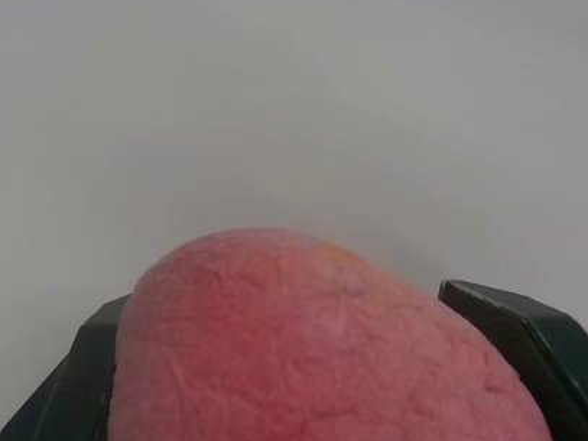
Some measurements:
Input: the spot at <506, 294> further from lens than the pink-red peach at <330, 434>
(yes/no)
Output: Yes
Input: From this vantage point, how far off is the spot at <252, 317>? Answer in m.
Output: 0.059 m
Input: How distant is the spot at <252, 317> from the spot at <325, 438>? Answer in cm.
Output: 1.4 cm
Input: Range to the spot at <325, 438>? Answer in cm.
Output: 5.3 cm
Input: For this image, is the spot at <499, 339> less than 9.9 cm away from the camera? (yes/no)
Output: Yes
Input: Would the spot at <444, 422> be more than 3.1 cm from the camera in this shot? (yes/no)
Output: Yes
